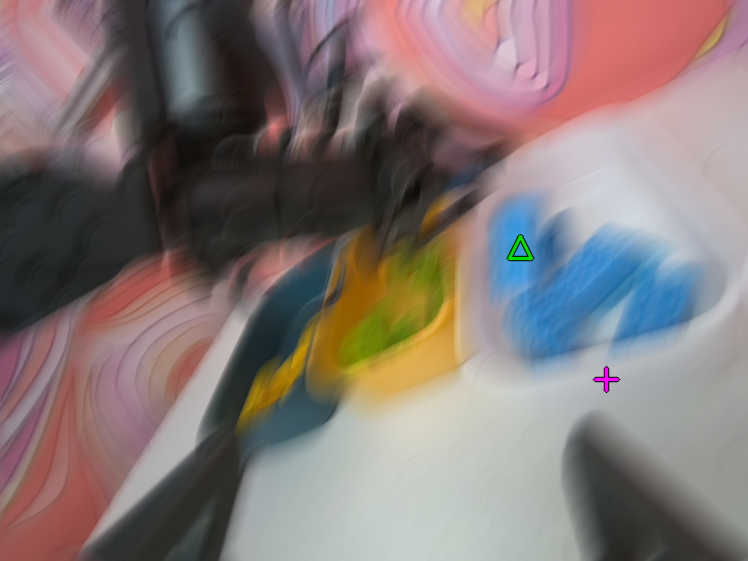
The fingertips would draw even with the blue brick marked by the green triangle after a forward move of 19.5 centimeters.
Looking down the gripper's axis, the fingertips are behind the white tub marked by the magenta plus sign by 8.4 centimeters.
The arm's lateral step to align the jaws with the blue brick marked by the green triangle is 9.9 centimeters right.
